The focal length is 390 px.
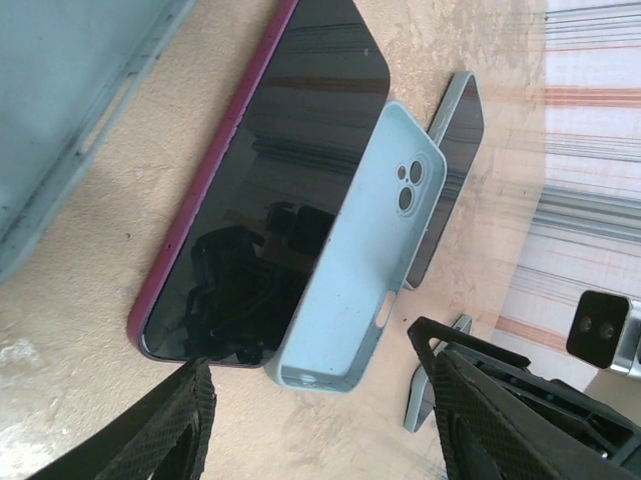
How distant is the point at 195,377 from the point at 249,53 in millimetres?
102

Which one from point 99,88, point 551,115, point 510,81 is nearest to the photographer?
point 99,88

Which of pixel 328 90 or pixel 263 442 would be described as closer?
pixel 328 90

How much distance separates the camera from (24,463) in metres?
0.105

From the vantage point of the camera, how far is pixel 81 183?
99mm

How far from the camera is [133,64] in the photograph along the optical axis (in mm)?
98

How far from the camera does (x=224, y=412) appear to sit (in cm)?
16.5

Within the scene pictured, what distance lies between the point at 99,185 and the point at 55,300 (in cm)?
3.2

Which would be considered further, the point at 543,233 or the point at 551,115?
the point at 543,233

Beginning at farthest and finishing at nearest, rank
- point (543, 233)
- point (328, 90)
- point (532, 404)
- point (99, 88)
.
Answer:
point (543, 233) → point (532, 404) → point (328, 90) → point (99, 88)

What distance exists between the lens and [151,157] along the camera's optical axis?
0.366 feet

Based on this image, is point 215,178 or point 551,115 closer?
point 215,178

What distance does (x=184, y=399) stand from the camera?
7.7 cm

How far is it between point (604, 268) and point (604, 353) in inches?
24.07

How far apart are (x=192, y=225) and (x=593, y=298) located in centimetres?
22.8

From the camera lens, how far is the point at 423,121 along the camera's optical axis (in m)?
0.249

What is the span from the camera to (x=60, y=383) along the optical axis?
4.20 inches

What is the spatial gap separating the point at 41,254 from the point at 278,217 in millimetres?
78

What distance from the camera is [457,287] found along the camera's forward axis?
415mm

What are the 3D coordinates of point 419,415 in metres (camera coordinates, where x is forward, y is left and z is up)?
(0.377, -0.100, -0.173)

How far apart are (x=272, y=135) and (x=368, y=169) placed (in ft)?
0.248

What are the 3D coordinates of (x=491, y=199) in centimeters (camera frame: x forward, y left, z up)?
(43.8, -19.7, 4.3)

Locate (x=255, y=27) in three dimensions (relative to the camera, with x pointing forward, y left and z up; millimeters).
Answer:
(128, 20, 70)
